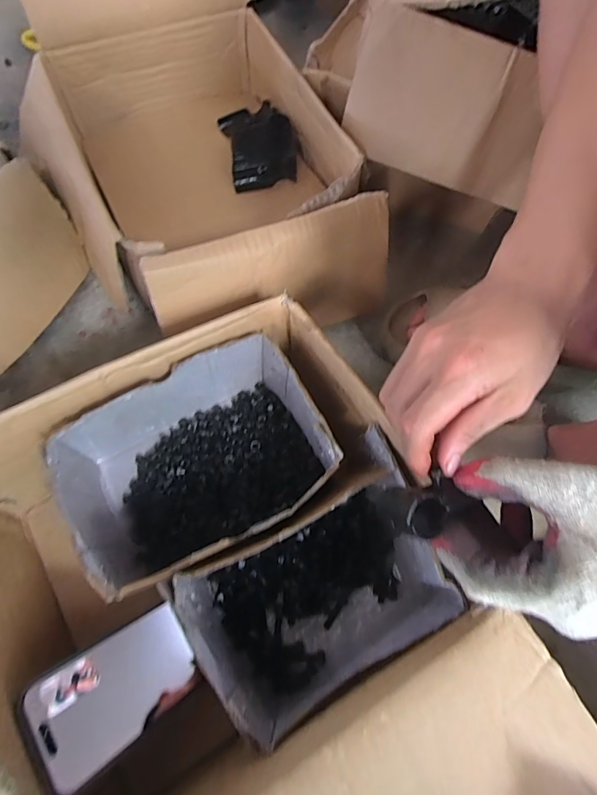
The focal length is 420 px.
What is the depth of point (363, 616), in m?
0.292
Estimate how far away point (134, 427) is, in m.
0.332
